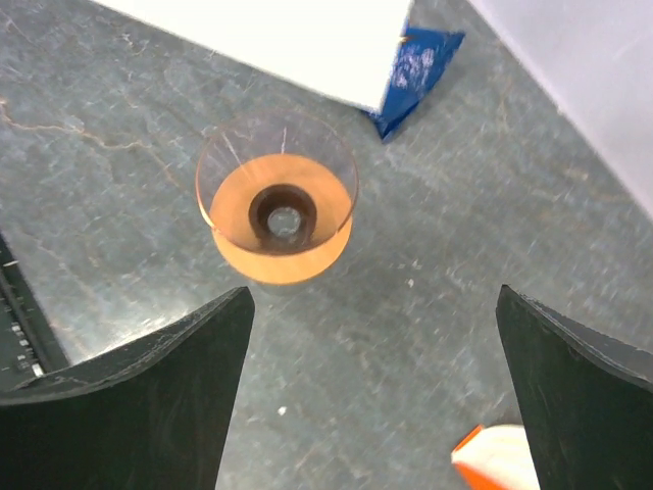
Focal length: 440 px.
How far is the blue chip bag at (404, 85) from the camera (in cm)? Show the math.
Actual size ≈ 15.8 cm
Opposite edges: (378, 129), (437, 30)
Apparent size = √((437 - 378)² + (129 - 30)²) = 115 px
Distance = focal length × actual size / apparent size = 440 × 15.8 / 115 = 60.5 cm
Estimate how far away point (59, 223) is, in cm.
48.9
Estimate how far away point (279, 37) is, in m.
0.142
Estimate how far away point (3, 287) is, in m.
0.459
